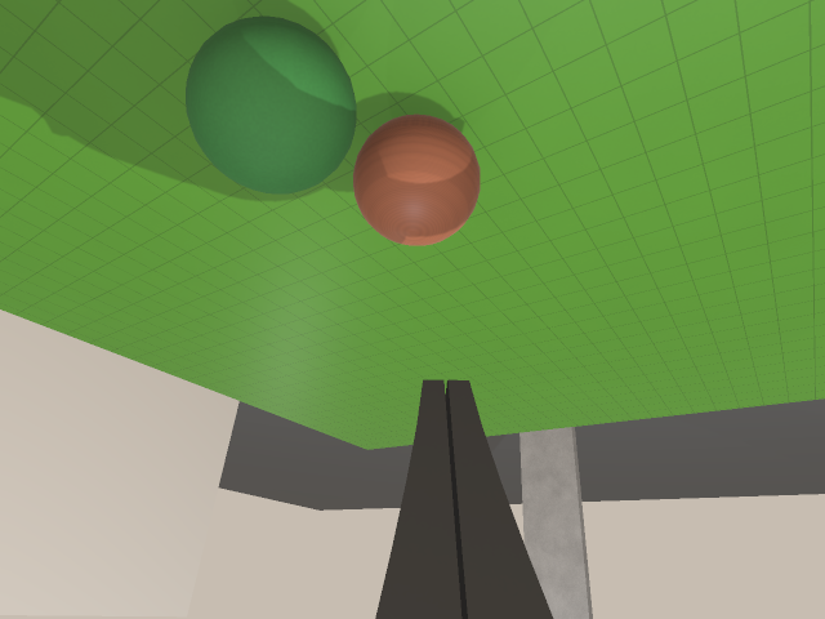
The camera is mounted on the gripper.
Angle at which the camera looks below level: 29 degrees
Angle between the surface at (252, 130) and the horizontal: 26 degrees
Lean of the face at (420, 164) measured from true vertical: 28 degrees
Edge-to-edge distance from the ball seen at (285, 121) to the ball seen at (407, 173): 0.5 centimetres
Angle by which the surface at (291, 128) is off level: 37 degrees
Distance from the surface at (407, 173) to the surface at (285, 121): 3.3 centimetres
